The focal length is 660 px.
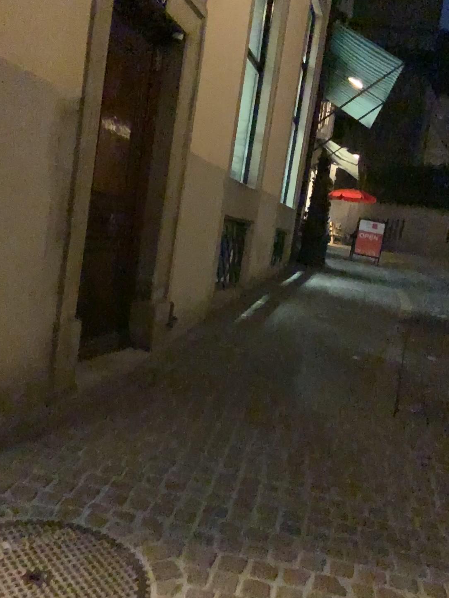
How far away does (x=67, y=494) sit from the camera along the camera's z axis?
104 inches

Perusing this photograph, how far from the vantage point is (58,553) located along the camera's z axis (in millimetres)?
2255

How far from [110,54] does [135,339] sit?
6.55ft

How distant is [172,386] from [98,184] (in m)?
1.32

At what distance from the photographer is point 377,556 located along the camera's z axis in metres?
2.49

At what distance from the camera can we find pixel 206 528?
256 cm

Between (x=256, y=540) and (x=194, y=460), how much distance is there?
71cm

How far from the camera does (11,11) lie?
262cm

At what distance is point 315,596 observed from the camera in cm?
220

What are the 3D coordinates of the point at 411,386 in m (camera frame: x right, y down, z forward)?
(1.38, 0.64, 4.84)

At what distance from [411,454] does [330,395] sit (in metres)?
0.92

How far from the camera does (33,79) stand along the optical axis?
113 inches

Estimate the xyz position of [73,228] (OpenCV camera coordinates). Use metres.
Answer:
(-0.78, -0.37, 3.41)

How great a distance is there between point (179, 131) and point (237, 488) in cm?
291

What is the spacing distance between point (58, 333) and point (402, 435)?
205 centimetres

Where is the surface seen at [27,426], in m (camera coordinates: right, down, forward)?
(-0.95, 0.61, 3.15)

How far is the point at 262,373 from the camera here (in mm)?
4655

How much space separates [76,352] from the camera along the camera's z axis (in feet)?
13.7

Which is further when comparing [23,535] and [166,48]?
[166,48]
